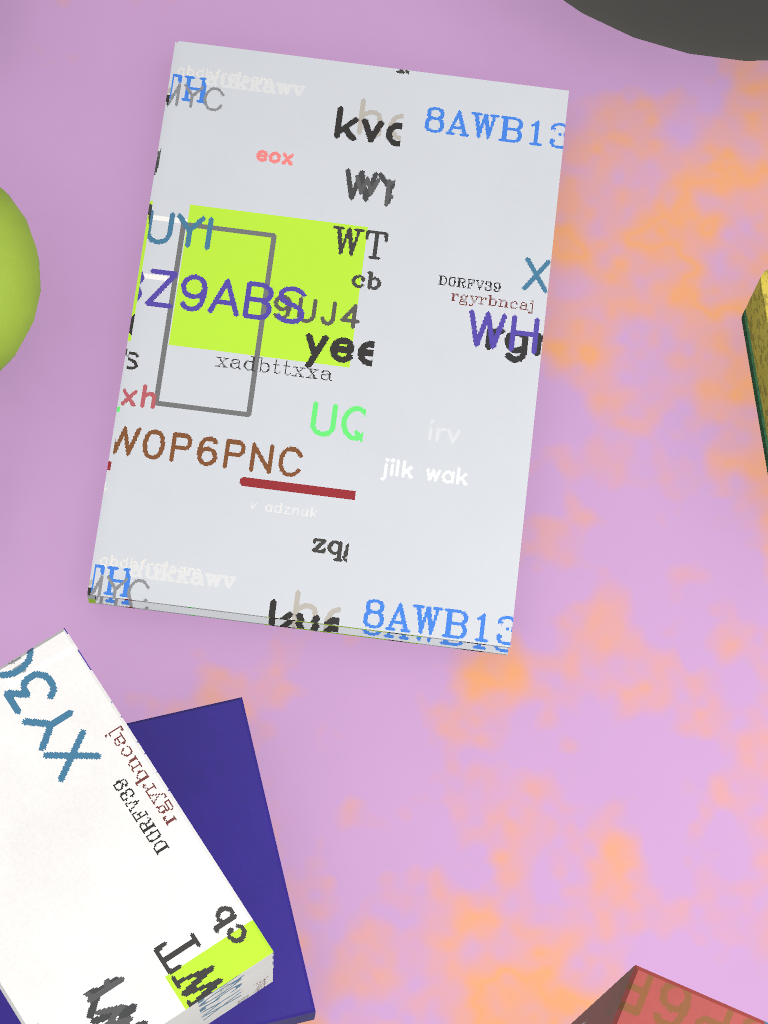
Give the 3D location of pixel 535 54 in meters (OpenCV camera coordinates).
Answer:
(0.046, -0.139, 0.766)

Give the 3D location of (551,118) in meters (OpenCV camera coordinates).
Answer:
(0.050, -0.117, 0.750)

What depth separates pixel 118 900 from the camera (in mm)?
605

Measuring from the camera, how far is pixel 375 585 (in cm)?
70.4

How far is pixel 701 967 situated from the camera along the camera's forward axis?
68.6 cm

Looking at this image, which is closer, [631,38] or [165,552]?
[165,552]

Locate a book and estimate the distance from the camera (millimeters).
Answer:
(334, 350), 725 millimeters

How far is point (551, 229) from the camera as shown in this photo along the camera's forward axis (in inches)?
29.10

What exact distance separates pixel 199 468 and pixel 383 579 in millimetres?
61

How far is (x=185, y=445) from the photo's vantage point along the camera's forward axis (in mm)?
714

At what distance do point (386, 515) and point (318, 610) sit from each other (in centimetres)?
3.4

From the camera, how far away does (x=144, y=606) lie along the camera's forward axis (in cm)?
70.8

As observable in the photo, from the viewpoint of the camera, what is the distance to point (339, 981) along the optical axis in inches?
26.77

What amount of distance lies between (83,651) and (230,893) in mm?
121

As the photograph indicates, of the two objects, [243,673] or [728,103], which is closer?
[243,673]

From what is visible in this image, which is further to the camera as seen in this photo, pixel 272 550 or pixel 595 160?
pixel 595 160

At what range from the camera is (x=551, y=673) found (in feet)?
2.324
